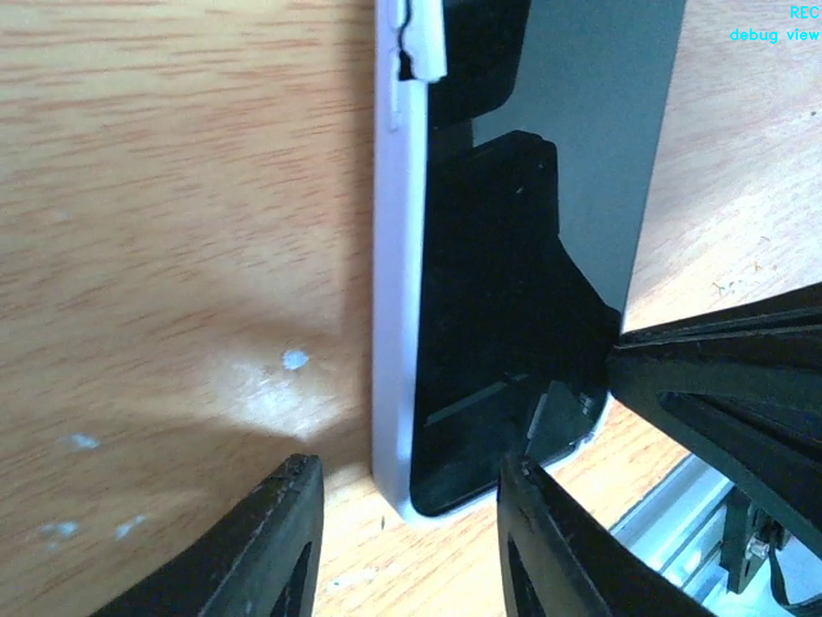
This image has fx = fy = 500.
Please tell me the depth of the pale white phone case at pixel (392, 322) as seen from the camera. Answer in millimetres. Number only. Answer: 89
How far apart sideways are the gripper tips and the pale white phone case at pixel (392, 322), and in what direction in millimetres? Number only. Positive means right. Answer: -3
